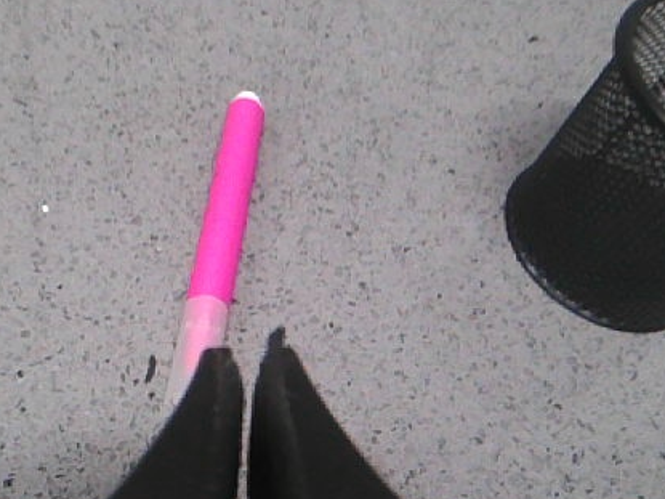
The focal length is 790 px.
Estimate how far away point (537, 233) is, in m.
0.306
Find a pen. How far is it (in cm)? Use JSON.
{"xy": [217, 255], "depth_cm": 27.8}
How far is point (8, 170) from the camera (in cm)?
30.1
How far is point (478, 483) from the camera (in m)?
0.260
